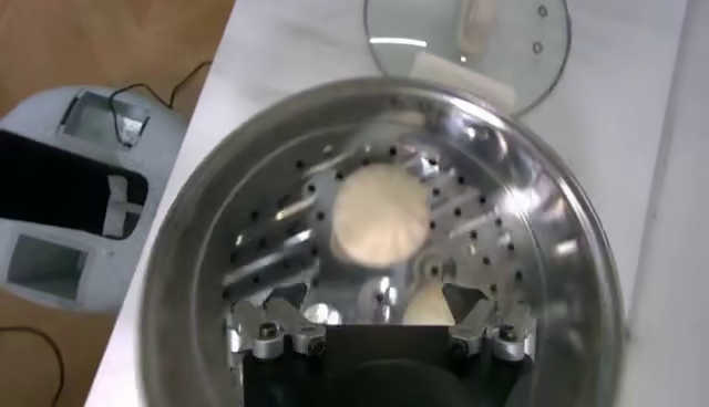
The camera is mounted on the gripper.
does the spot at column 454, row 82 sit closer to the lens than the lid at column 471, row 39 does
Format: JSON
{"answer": true}
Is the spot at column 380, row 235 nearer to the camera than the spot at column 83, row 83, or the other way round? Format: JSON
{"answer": "spot at column 380, row 235"}
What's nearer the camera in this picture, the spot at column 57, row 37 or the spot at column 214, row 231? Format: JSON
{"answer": "spot at column 214, row 231"}
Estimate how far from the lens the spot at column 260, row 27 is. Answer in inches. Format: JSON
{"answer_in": 18}
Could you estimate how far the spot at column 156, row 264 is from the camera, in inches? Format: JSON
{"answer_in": 9}
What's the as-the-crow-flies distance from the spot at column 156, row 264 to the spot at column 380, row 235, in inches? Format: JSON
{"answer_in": 6}
